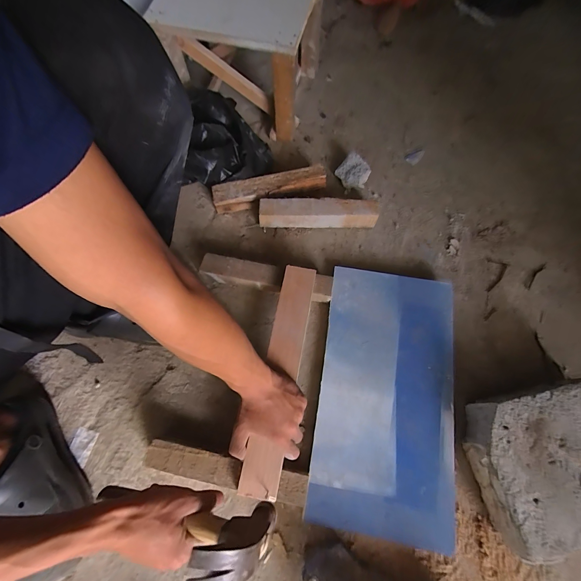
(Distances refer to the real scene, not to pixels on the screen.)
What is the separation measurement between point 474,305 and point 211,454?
21.44 inches

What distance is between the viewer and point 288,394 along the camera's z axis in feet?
1.408

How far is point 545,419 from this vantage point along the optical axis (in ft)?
1.418

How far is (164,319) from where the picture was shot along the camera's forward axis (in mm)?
228

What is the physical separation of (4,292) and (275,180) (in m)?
0.474

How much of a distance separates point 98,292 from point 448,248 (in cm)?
62.0

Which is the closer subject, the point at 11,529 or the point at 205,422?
the point at 11,529

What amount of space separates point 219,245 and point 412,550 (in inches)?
24.17

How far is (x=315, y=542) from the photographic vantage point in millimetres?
433

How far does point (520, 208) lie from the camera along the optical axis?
0.615 meters

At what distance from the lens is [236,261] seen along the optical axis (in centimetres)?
54.9

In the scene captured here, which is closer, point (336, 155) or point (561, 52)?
point (336, 155)

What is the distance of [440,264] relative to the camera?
596mm

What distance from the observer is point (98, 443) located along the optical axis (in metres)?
0.486

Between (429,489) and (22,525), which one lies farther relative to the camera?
(429,489)

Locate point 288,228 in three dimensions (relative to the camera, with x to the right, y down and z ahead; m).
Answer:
(-0.005, -0.133, 0.613)

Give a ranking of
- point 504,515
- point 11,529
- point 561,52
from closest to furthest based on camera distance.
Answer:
1. point 11,529
2. point 504,515
3. point 561,52

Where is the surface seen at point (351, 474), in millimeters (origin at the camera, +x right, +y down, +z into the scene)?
(94, 284, 445)

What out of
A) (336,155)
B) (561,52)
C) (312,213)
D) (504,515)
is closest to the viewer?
(504,515)

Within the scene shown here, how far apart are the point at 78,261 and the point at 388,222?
1.869 feet

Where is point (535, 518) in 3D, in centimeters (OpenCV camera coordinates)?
(33.1, 30.7, 38.9)

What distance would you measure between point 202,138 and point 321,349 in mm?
460

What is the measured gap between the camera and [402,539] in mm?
413
